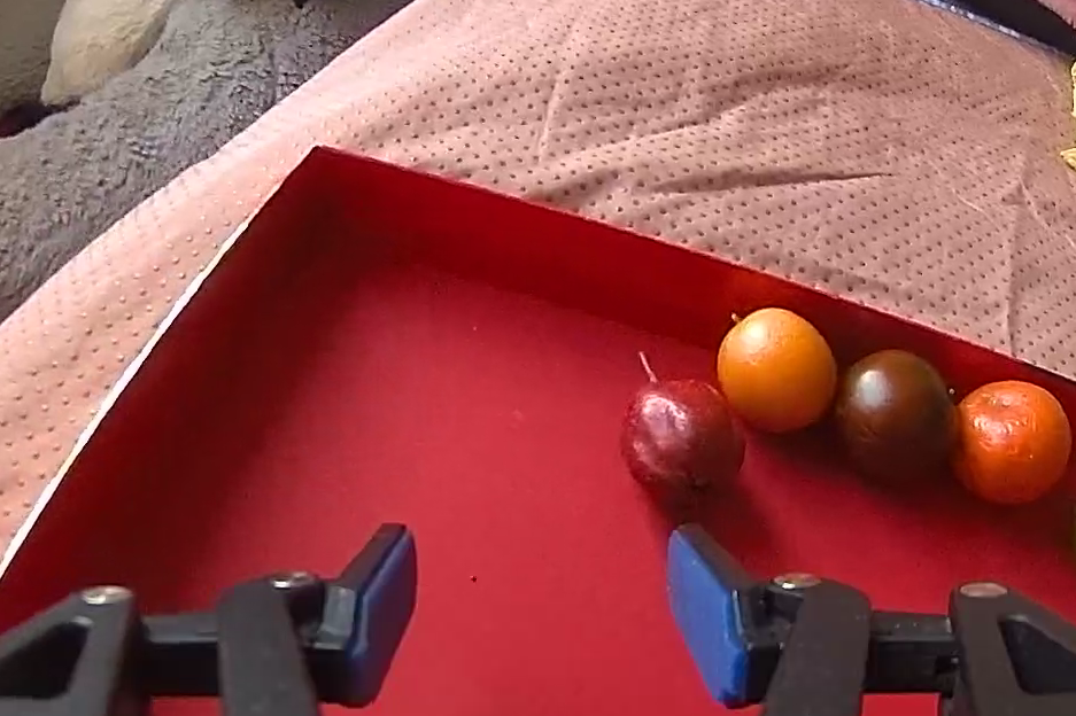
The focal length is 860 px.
### If you tore the picture into two strips with a vertical tear separating the dark brown tomato @ [893, 414] from the dark red fruit @ [681, 432], which strip would the dark red fruit @ [681, 432] be on, the right or left strip?
A. left
B. right
A

### Knock the dark red fruit @ [681, 432] into the dark brown tomato @ [893, 414]: which way does the dark brown tomato @ [893, 414] go on camera, right or left?
A. left
B. right
B

